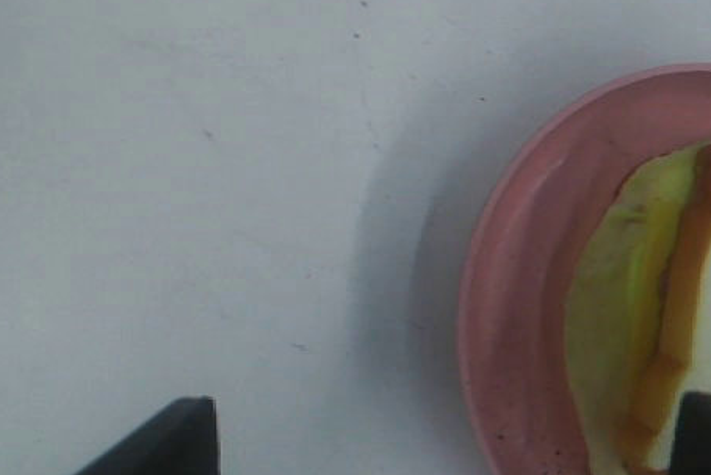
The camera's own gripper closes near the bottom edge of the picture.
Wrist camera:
> Is the pink plate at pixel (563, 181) beyond where the jaws end up after a 30 cm advance along their pointing direction?
A) Yes
B) No
B)
> For alignment with the pink plate, what lateral step should the arm take?
A) 5.0 cm to the right
B) 5.0 cm to the left
A)
